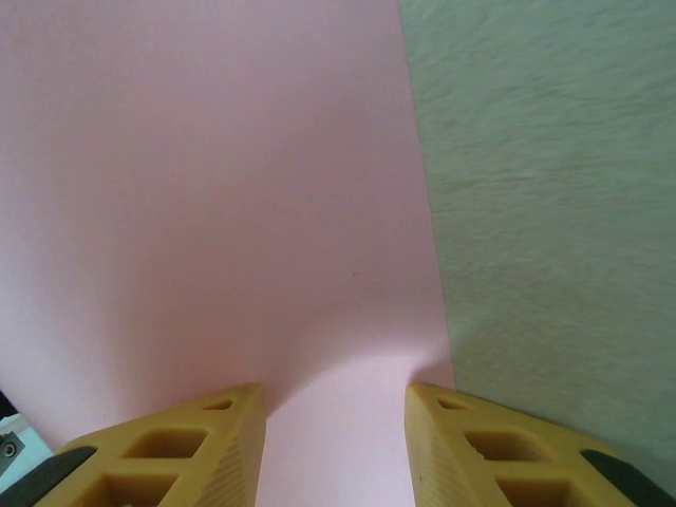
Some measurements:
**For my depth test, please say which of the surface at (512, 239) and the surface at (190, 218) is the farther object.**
The surface at (190, 218).

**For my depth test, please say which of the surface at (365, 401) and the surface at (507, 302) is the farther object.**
The surface at (365, 401).

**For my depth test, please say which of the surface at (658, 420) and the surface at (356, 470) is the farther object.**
The surface at (356, 470).

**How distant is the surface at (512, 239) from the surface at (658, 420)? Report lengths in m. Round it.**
0.03 m.

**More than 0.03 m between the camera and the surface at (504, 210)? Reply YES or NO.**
YES.

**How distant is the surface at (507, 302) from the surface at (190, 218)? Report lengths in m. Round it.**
0.07 m.

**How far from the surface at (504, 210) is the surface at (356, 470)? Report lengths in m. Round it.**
0.08 m.

